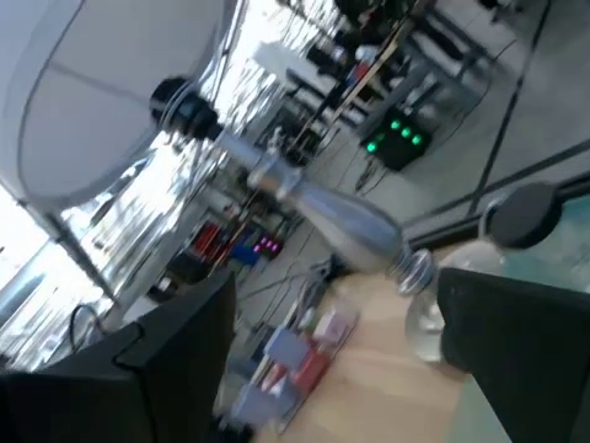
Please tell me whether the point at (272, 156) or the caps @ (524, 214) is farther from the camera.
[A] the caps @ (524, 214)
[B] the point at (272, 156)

B

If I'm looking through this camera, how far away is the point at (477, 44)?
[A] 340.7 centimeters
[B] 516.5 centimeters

A

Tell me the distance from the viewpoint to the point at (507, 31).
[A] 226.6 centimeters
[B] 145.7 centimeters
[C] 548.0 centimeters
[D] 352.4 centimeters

D

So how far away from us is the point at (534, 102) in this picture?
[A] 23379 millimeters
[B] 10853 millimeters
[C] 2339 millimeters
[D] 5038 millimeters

C

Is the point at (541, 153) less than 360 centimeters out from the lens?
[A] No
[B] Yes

B

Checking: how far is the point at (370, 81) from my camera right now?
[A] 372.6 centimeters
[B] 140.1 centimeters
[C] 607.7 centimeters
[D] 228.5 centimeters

A

